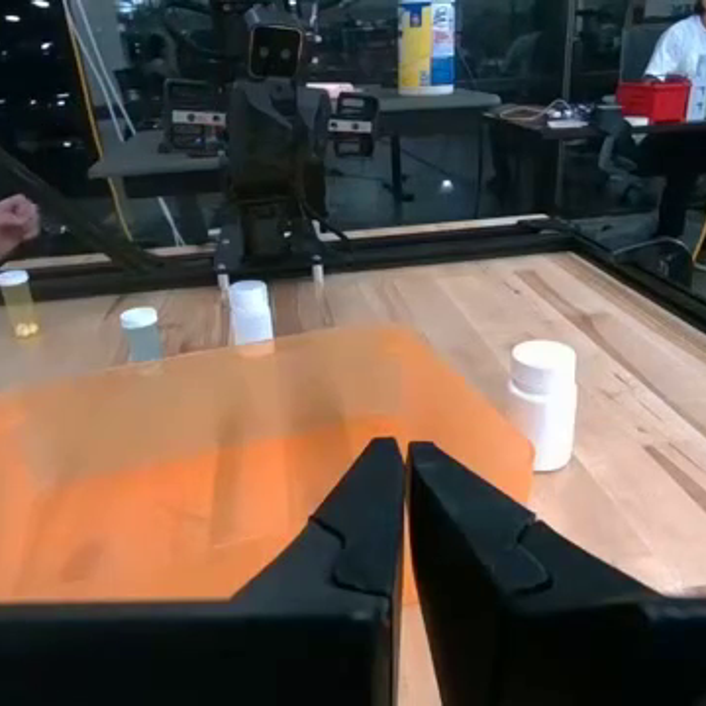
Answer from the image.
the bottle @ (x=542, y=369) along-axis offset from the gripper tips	232 mm.
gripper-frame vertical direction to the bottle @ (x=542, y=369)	Down.
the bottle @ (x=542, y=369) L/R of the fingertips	Right.
